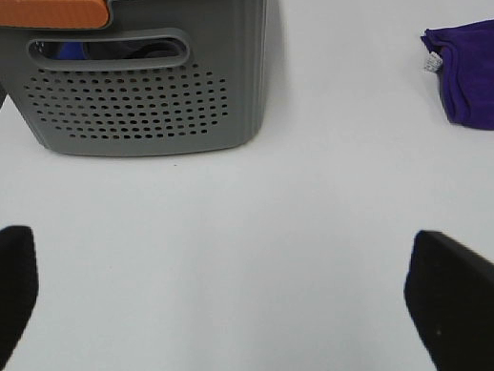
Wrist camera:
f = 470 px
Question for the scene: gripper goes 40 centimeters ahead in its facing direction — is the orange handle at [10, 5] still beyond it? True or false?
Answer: false
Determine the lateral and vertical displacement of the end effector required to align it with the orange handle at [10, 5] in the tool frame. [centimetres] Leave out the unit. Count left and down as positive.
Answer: [13.7, -4.3]
